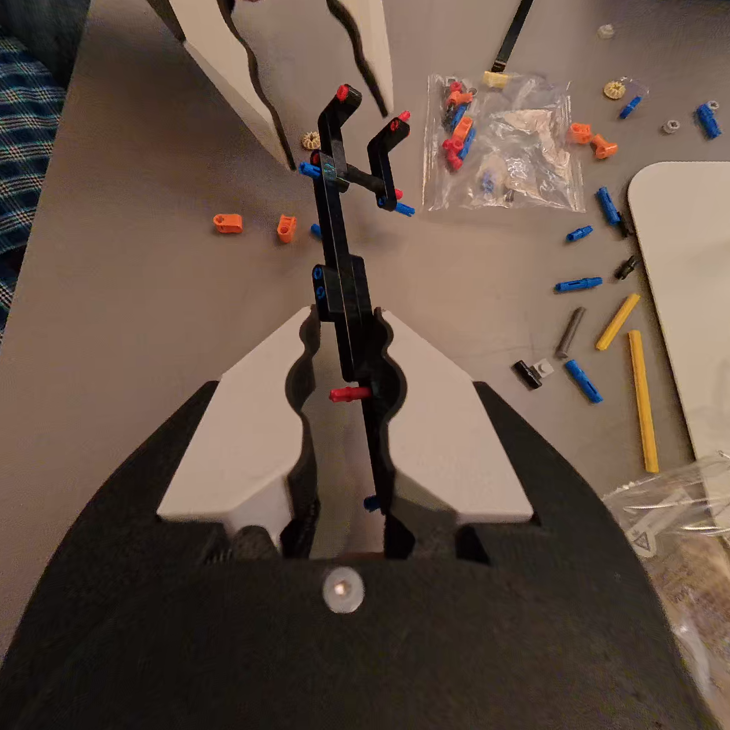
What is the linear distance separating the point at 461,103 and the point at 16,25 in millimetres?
347

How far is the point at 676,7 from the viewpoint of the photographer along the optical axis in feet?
0.851

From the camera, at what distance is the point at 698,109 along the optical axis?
9.22 inches

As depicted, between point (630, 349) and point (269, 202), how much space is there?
0.220 metres

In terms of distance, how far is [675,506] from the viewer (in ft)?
0.575

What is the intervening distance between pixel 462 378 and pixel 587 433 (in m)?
0.126

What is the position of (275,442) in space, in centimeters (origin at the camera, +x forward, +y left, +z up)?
(7.6, 1.9, -1.6)

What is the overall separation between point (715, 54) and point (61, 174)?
0.450 m

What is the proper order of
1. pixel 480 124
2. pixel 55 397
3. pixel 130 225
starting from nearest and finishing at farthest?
pixel 55 397, pixel 130 225, pixel 480 124

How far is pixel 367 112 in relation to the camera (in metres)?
0.227

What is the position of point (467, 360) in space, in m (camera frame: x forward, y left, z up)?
(0.191, -0.054, 0.003)

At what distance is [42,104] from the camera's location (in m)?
0.240

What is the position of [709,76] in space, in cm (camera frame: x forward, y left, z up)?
(24.5, -23.7, 20.0)

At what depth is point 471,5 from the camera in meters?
0.254

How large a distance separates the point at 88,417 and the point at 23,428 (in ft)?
0.105

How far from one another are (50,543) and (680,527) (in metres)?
0.288

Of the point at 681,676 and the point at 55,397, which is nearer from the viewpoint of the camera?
the point at 681,676

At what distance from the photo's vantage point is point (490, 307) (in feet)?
0.653

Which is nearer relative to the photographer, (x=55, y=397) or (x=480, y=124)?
(x=55, y=397)

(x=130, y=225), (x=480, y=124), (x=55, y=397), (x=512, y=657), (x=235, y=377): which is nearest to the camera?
(x=512, y=657)

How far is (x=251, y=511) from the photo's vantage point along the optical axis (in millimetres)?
65

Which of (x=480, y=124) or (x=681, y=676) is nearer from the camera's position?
(x=681, y=676)

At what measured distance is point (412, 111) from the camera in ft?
0.751
